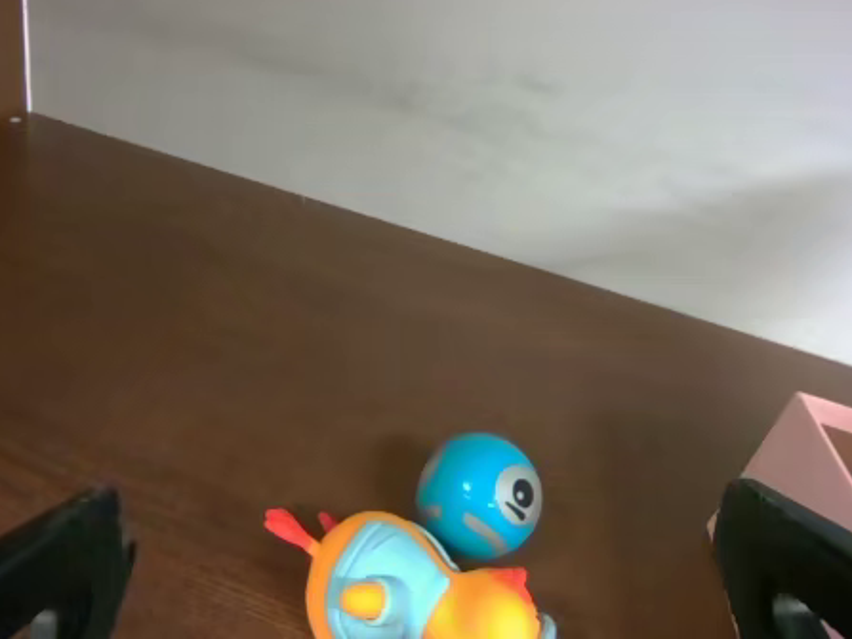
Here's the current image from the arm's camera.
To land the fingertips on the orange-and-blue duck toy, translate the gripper one inch to the left, five inches down and three inches forward.
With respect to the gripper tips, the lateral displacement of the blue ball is one inch to the right.
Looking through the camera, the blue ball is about eleven inches away.
